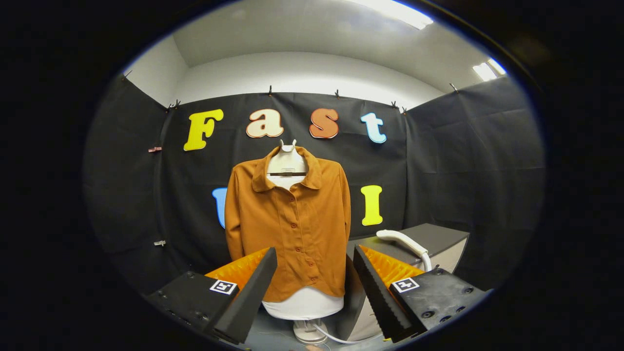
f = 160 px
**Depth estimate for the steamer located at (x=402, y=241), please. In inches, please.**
Roughly 19 inches.

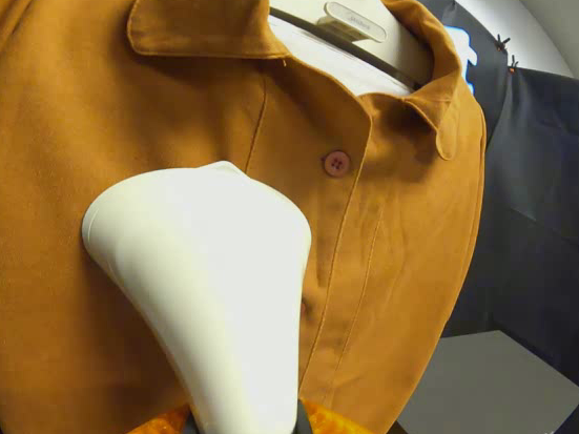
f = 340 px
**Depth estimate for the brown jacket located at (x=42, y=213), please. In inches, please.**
Roughly 5 inches.

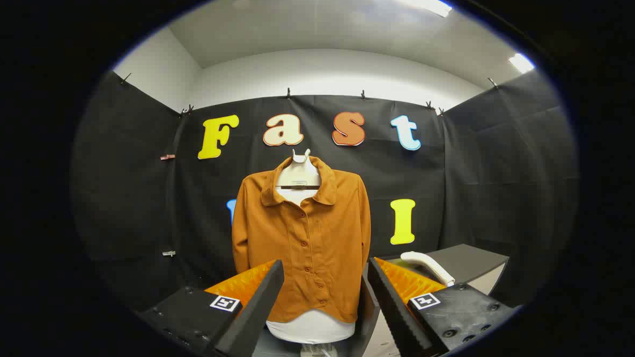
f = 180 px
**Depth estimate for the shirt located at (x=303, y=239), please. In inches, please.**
Roughly 19 inches.

